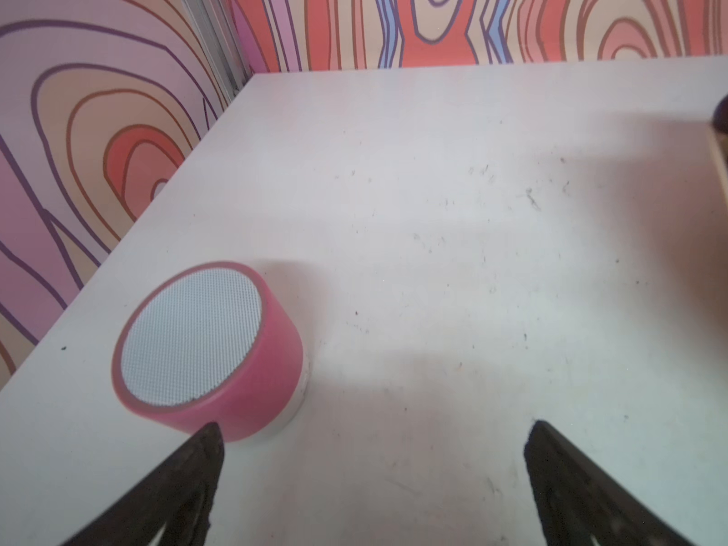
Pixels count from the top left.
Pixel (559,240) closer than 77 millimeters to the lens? nope
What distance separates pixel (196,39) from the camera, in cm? Maybe 38.0 centimeters.
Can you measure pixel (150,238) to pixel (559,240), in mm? Approximately 293 millimeters.
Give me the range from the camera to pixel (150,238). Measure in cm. Close to 24.0 centimeters.
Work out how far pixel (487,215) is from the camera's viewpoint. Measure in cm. Close to 20.9 centimeters.
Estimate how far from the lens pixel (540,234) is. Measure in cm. Looks like 19.5 centimeters.
